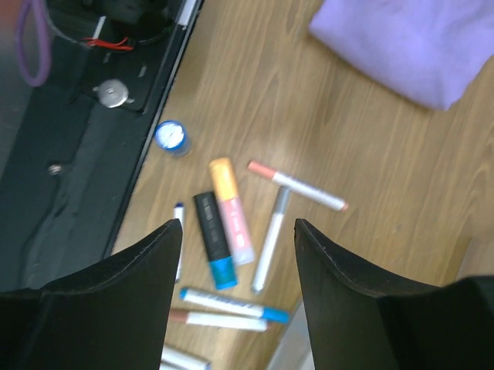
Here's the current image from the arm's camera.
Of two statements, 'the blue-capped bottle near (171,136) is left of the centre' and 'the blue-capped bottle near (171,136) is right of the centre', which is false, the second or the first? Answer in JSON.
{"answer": "the second"}
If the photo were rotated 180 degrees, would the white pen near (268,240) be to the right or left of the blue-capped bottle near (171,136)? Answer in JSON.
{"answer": "left"}
